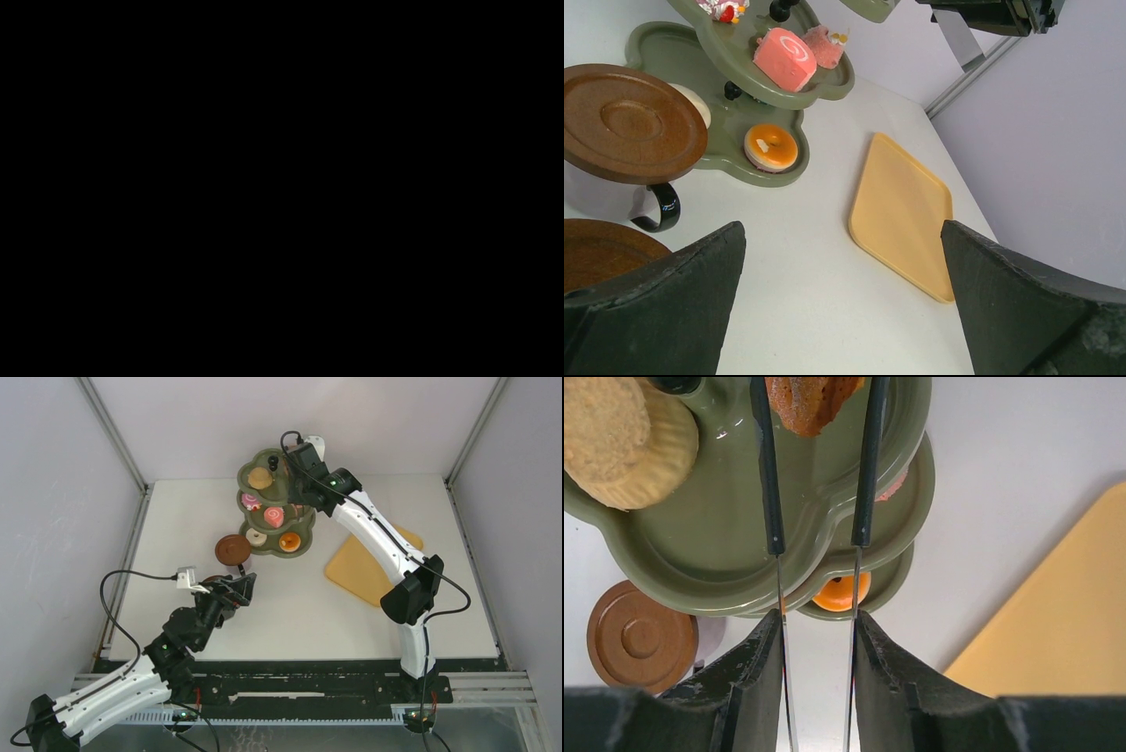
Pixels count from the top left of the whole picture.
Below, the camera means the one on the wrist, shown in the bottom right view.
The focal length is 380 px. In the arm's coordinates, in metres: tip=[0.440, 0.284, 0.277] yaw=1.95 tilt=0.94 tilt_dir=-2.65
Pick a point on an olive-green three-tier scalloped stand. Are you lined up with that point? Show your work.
Olive-green three-tier scalloped stand: pixel (711, 555)
Going straight down, the gripper lands at: (860, 598)
Offset right in the image ≈ -0.056 m
Offset up in the image ≈ 0.027 m
Image right, in the arm's axes = (cos(yaw), sin(yaw)) = (cos(1.95), sin(1.95)) = (-0.370, 0.929)
Image up, in the arm's axes = (-sin(yaw), cos(yaw)) = (-0.929, -0.370)
Move = offset right · image right + offset up · image up = -0.056 · (-0.370, 0.929) + 0.027 · (-0.929, -0.370) = (-0.004, -0.062) m
Target = tip + move = (0.440, 0.284) + (-0.004, -0.062) = (0.436, 0.222) m
Distance to move = √((-0.004)² + (-0.062)²) = 0.062 m
Lined up (within 0.02 m)? 0.062 ≥ 0.02, so no
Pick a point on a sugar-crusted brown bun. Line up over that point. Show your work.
Sugar-crusted brown bun: pixel (817, 393)
Going straight down, the gripper lands at: (860, 598)
Offset right in the image ≈ 0.003 m
Offset up in the image ≈ 0.080 m
Image right, in the arm's axes = (cos(yaw), sin(yaw)) = (cos(1.95), sin(1.95)) = (-0.370, 0.929)
Image up, in the arm's axes = (-sin(yaw), cos(yaw)) = (-0.929, -0.370)
Move = offset right · image right + offset up · image up = 0.003 · (-0.370, 0.929) + 0.080 · (-0.929, -0.370) = (-0.075, -0.027) m
Target = tip + move = (0.440, 0.284) + (-0.075, -0.027) = (0.365, 0.257) m
Distance to move = √((-0.075)² + (-0.027)²) = 0.080 m
Lined up before moving (within 0.02 m)? 0.080 ≥ 0.02, so no
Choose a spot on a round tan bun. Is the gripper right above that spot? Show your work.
Round tan bun: pixel (614, 437)
Going straight down, the gripper lands at: (860, 598)
Offset right in the image ≈ -0.085 m
Offset up in the image ≈ 0.074 m
Image right, in the arm's axes = (cos(yaw), sin(yaw)) = (cos(1.95), sin(1.95)) = (-0.370, 0.929)
Image up, in the arm's axes = (-sin(yaw), cos(yaw)) = (-0.929, -0.370)
Move = offset right · image right + offset up · image up = -0.085 · (-0.370, 0.929) + 0.074 · (-0.929, -0.370) = (-0.037, -0.106) m
Target = tip + move = (0.440, 0.284) + (-0.037, -0.106) = (0.403, 0.178) m
Distance to move = √((-0.037)² + (-0.106)²) = 0.112 m
Lined up (within 0.02 m)? 0.112 ≥ 0.02, so no
